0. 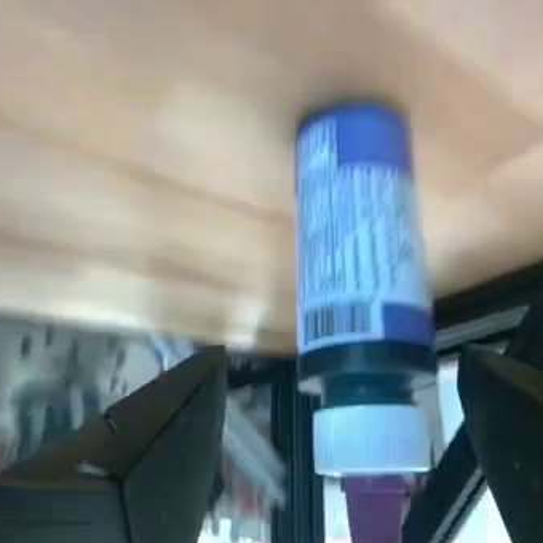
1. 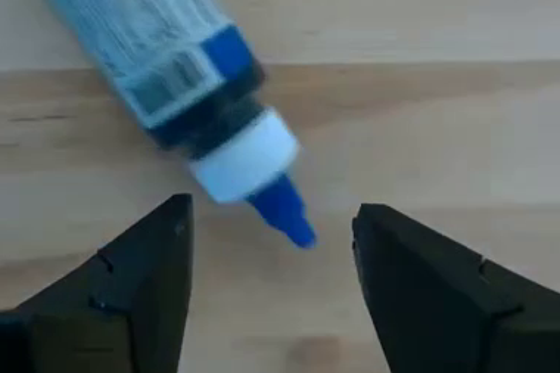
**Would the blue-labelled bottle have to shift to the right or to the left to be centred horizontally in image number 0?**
Left.

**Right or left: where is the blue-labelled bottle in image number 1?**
Left.

